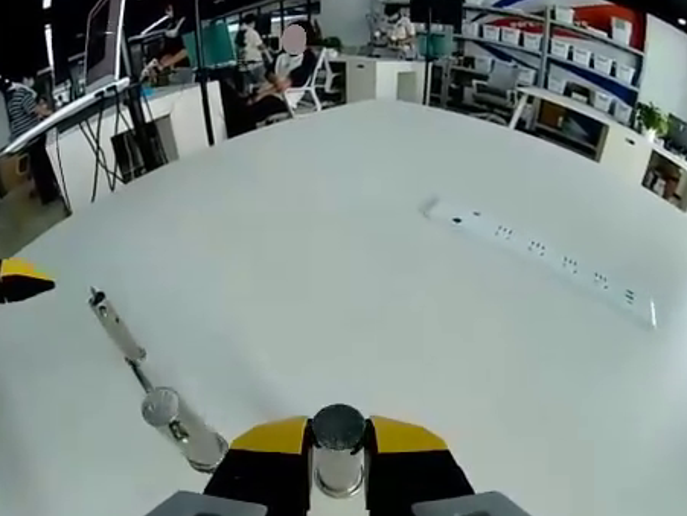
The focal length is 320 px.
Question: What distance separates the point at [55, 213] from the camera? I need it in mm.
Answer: ~2011 mm

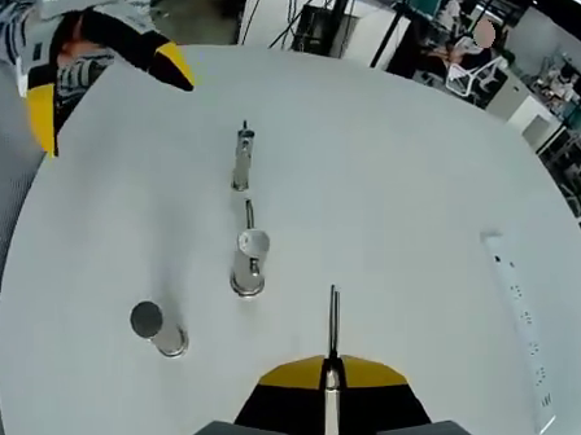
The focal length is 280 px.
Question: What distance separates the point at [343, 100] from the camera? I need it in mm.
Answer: ~409 mm

